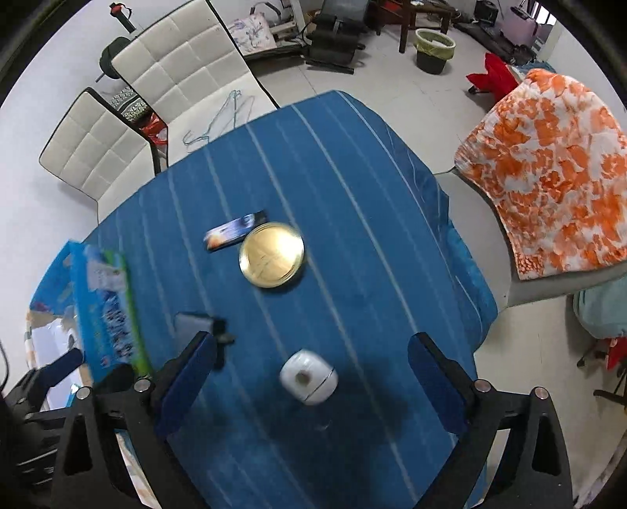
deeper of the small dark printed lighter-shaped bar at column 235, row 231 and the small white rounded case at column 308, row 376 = The small dark printed lighter-shaped bar.
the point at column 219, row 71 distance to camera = 63.2 cm.
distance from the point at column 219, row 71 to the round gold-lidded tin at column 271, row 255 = 87.3 cm.
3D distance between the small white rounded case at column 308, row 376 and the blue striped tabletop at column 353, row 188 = 20.1 cm.
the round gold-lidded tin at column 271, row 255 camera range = 23.2 cm.
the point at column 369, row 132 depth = 25.7 cm.
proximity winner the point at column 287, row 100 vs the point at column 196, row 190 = The point at column 196, row 190.
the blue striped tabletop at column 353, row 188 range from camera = 25.2 cm.
